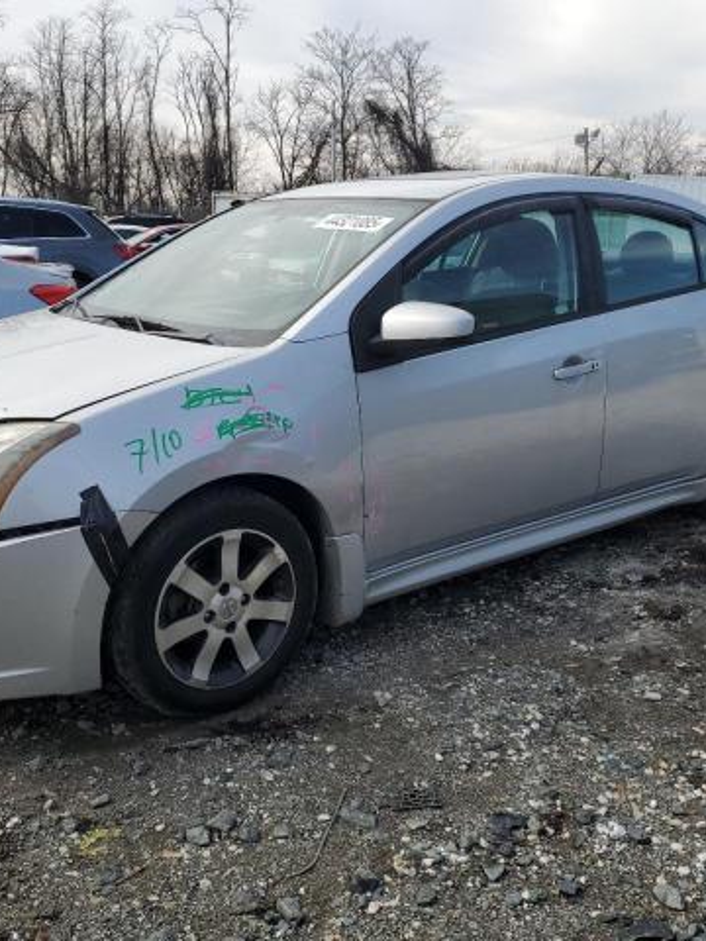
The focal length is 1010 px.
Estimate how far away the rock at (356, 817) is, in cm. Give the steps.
Edge pixels: (340, 814), (377, 823)
Real size ≈ 9.9 cm
Size in the image = √((377 − 340)² + (823 − 814)²) = 38 px
Depth = focal length × real size / size in the image = 1010 × 9.9 / 38 = 263.1 cm
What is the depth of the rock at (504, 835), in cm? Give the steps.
Edge pixels: (506, 810), (506, 855)
Real size ≈ 11.4 cm
Size in the image = 855 − 810 = 45 px
Depth = focal length × real size / size in the image = 1010 × 11.4 / 45 = 255.9 cm
